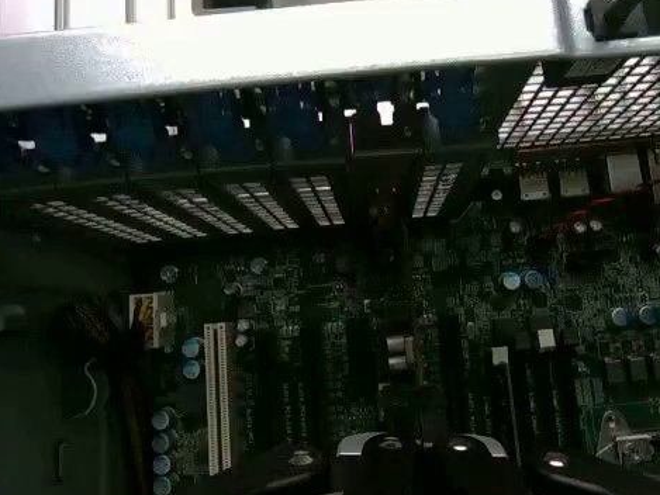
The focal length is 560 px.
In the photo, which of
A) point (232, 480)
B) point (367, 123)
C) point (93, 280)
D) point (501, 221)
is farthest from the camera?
point (501, 221)

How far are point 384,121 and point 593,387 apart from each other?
0.165 metres

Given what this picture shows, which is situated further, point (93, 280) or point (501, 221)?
point (501, 221)

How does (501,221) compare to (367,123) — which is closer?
(367,123)

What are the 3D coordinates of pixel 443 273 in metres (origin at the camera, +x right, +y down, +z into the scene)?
(0.053, 0.012, 0.252)

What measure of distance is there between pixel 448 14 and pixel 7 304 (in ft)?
0.512

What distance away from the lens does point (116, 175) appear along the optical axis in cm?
15.8

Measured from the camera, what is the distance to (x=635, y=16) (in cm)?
10.8

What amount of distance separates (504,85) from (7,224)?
6.13 inches

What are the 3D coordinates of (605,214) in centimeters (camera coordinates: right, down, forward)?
(12.7, -1.5, 24.6)

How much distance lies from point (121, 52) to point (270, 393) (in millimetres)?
172

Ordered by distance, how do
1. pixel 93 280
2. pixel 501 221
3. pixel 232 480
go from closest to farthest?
pixel 232 480, pixel 93 280, pixel 501 221

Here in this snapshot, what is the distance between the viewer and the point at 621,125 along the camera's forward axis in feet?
0.658

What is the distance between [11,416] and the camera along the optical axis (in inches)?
7.06

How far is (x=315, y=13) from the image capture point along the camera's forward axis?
114 mm

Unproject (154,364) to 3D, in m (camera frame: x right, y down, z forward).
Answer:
(-0.078, 0.053, 0.258)

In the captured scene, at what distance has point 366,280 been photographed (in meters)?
0.256

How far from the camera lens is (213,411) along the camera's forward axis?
0.798 ft

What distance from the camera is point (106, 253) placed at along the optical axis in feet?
0.799

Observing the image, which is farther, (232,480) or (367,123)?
(367,123)

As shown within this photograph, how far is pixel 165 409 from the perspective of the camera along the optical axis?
0.829 ft

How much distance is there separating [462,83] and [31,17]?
282 millimetres

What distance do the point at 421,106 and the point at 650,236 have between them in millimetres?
160
